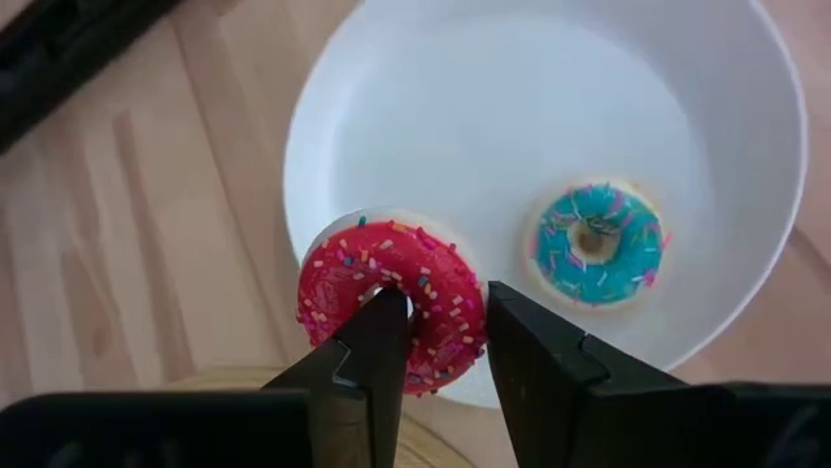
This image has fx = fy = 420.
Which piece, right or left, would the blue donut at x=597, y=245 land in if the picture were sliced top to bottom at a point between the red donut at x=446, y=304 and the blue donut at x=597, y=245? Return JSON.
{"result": "right"}
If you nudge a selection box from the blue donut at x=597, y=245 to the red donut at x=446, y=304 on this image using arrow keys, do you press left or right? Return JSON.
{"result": "left"}
